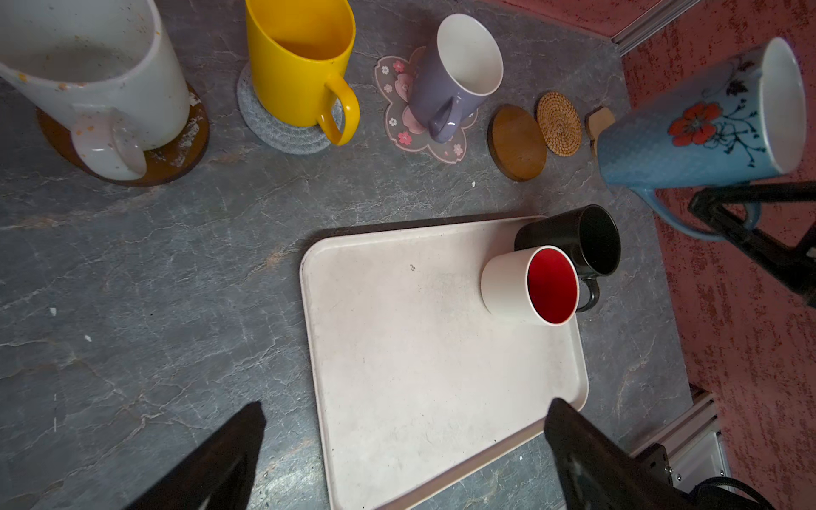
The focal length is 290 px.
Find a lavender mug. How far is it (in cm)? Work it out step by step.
Position in the image: (451, 84)
Opposite edges: (425, 51), (481, 104)
Apparent size = sqrt((481 - 425)**2 + (104 - 51)**2) = 77 px
Actual size ~ 7.9 cm
Depth = focal length * actual size / apparent size = 290 * 7.9 / 77 = 29.8 cm
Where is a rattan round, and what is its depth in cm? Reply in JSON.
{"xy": [560, 123], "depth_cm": 49.1}
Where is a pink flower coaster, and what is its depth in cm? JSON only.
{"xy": [398, 128], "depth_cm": 36.1}
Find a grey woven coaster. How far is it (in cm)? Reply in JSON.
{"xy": [264, 128], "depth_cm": 29.0}
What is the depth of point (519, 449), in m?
0.378
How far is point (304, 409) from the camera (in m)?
0.279
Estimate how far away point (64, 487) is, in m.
0.208
